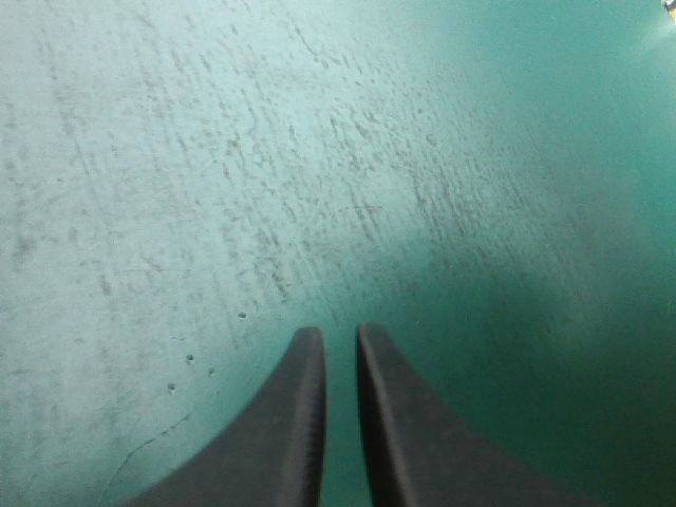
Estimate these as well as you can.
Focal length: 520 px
Point <338, 167> nearer to the lens than point <660, 139>? Reply YES or NO.
YES.
camera to point <387, 202> distance pls
Report lengths in cm. No need to be exact.
31cm.
Which is closest to the camera between point <40, 382> and point <126, 123>?
Point <40, 382>.
I'm wondering how far point <346, 249> is from point <387, 202>. Report lengths in cm. No need to be exact.
5cm.
Find the real distance, not the image one, between point <126, 123> and point <338, 167>. Report lengths in cm. No need to be exact.
12cm.
Need depth of point <381, 181> from the camera. Report lengths in cm. No need to be exact.
32cm.
